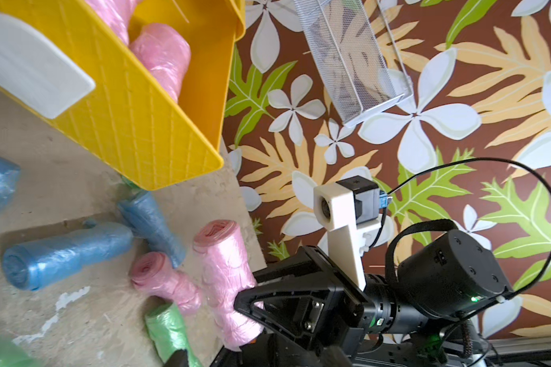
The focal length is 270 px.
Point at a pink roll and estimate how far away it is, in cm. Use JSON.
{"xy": [161, 48], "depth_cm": 18.6}
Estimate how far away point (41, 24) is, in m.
0.102
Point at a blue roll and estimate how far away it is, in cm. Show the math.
Location: (38, 263)
Opposite edges: (63, 235), (73, 274)
Apparent span = √((73 − 63)² + (274 − 235)²) = 40 px
Physical span ≈ 3.4 cm
Distance = focal length × physical span ÷ apparent span = 270 × 3.4 ÷ 40 = 22.9 cm
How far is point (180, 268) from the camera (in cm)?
40.8
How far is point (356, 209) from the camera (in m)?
0.215
